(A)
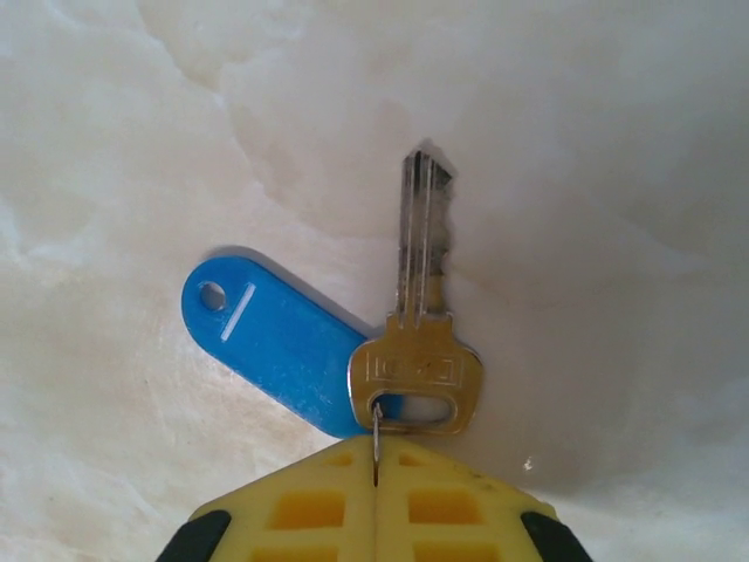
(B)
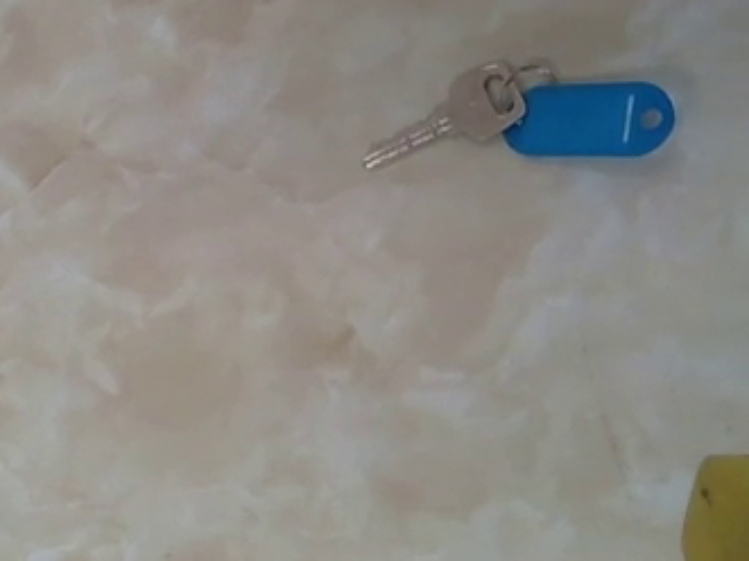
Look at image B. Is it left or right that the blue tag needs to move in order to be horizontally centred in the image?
Left
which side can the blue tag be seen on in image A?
Left
